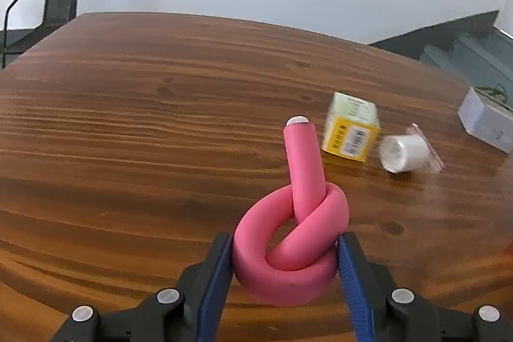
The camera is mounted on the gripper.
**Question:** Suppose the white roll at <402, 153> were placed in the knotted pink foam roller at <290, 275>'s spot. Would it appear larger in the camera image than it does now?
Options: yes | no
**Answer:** yes

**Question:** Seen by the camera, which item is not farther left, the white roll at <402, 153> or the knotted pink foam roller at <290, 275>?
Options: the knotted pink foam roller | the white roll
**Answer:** the white roll

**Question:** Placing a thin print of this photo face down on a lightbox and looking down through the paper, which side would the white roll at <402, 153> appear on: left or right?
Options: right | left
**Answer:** left

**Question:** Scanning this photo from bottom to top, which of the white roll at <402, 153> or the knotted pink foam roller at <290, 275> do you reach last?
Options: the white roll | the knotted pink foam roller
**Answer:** the white roll

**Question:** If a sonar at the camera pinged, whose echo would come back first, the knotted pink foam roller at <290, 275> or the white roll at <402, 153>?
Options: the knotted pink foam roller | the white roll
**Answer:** the knotted pink foam roller

